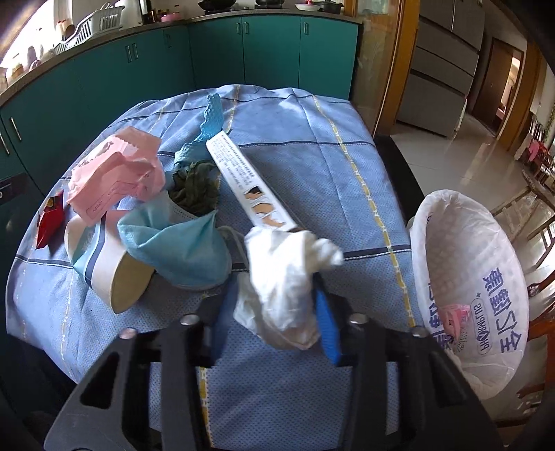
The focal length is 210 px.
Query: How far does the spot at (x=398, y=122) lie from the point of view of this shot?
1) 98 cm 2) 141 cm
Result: 2
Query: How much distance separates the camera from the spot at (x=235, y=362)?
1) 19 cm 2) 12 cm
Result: 2
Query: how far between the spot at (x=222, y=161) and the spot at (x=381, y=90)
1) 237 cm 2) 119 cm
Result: 2
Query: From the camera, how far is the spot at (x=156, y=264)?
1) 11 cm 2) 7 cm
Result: 1
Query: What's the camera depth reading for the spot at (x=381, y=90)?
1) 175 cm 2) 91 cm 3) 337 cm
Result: 2
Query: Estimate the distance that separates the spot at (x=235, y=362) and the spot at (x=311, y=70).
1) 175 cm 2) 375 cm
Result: 1
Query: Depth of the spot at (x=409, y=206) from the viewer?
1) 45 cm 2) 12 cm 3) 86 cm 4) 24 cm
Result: 3
